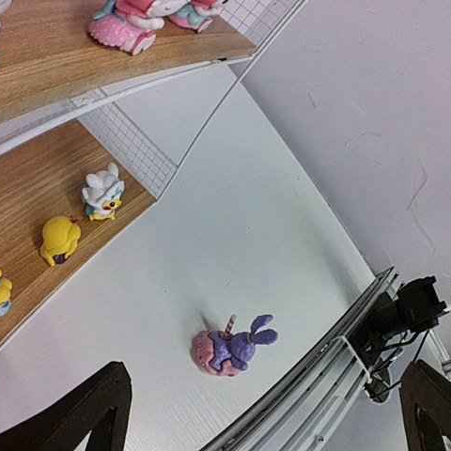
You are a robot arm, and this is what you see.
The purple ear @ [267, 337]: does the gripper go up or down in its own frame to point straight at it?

down

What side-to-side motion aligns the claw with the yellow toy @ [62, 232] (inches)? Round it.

7 inches to the left

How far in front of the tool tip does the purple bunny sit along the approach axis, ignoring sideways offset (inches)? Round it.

7 inches

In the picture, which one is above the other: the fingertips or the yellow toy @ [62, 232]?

the yellow toy @ [62, 232]

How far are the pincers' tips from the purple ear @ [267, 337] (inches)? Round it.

9 inches

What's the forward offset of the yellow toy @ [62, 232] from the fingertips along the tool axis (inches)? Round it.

6 inches

